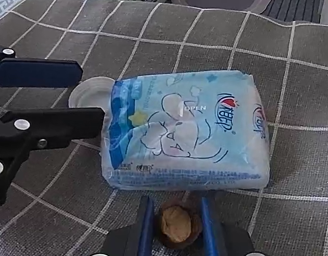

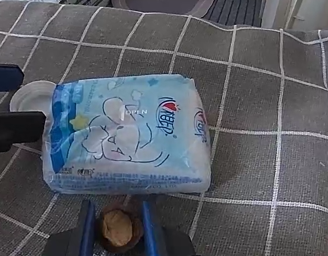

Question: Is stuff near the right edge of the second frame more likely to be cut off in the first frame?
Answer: yes

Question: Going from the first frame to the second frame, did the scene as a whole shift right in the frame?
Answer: no

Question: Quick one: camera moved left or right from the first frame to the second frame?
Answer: right

